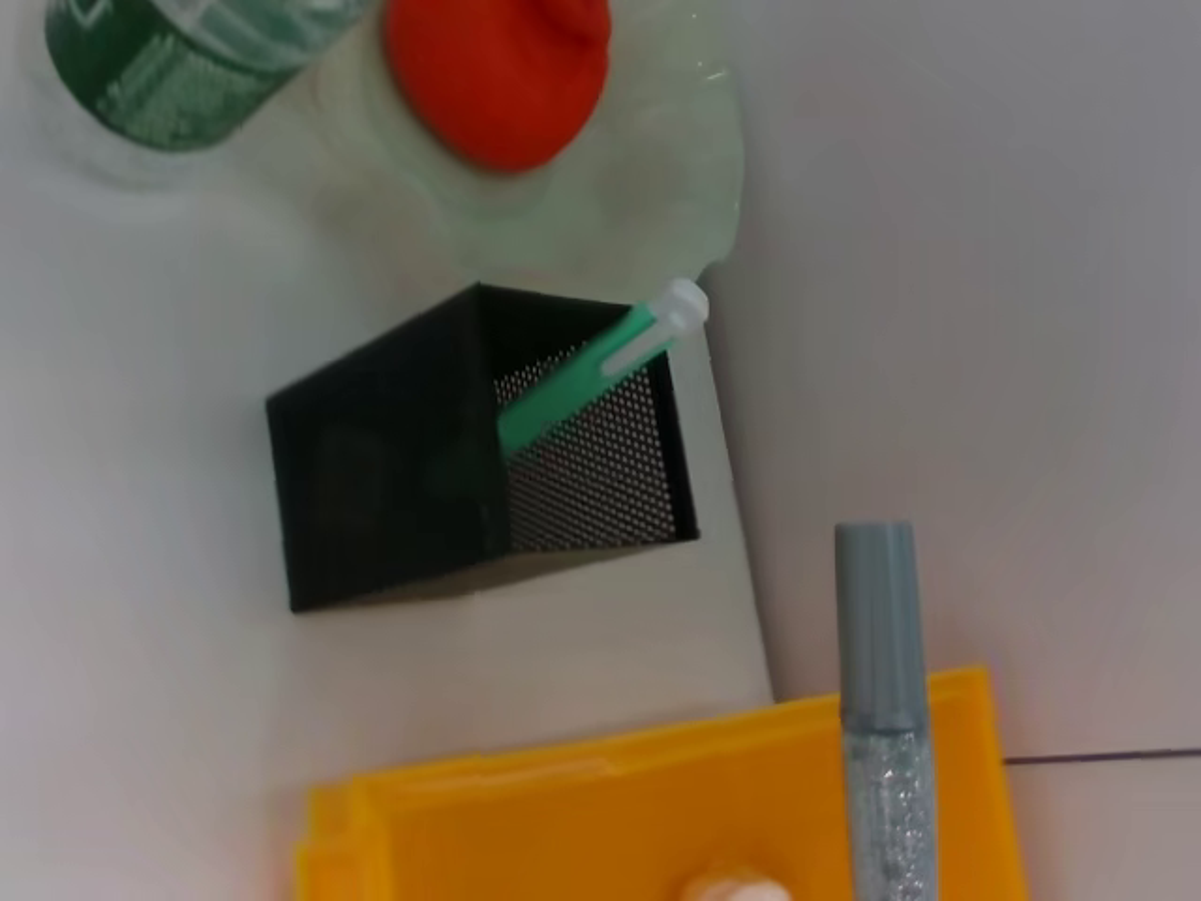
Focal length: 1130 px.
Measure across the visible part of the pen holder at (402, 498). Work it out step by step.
True size ~ 12.6 cm
Edges: (277, 474), (674, 403)
Apparent size = sqrt((674 - 277)**2 + (474 - 403)**2) = 403 px
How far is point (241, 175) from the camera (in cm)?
37.9
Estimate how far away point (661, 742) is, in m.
0.284
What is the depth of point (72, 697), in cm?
30.3
